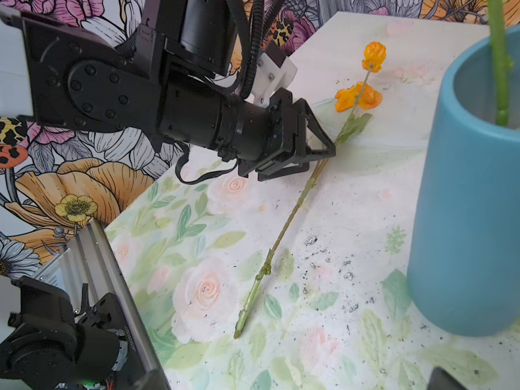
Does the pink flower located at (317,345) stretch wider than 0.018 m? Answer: Yes
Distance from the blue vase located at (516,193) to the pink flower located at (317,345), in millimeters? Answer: 236 mm
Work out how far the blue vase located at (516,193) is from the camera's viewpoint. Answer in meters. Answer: 0.105 m
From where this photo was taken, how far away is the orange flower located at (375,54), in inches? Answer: 15.7 in
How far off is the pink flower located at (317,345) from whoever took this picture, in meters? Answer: 0.291 m
